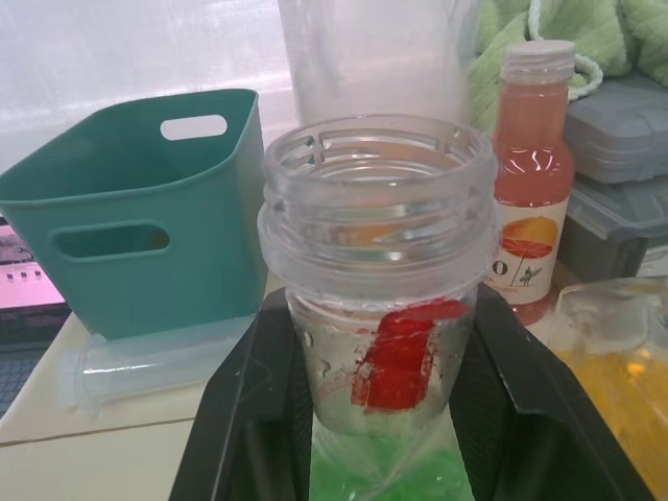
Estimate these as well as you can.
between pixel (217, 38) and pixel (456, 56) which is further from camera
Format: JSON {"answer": "pixel (217, 38)"}
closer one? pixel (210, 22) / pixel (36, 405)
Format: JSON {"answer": "pixel (36, 405)"}
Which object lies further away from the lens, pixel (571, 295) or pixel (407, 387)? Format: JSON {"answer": "pixel (571, 295)"}
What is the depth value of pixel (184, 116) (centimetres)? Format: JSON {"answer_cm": 46.2}
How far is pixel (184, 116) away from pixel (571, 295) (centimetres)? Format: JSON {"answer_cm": 43.2}
